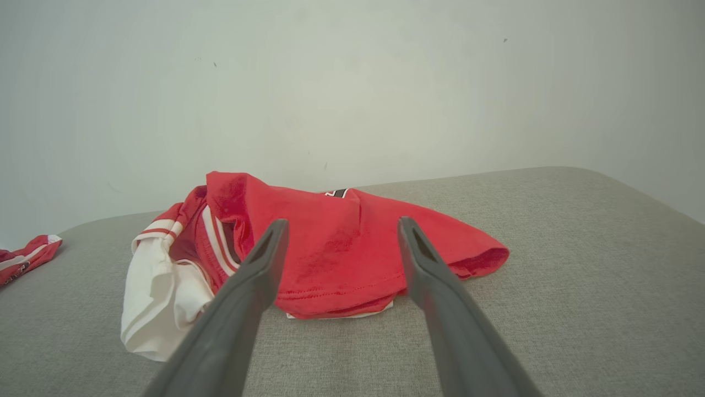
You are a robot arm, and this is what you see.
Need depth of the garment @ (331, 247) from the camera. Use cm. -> 24.1 centimetres
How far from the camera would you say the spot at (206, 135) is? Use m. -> 0.623 metres
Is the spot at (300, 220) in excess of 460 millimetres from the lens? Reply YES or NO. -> NO
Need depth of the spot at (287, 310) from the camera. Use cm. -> 21.6 centimetres
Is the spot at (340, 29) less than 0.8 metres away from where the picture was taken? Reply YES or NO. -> YES
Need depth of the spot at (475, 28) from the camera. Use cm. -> 49.9 centimetres
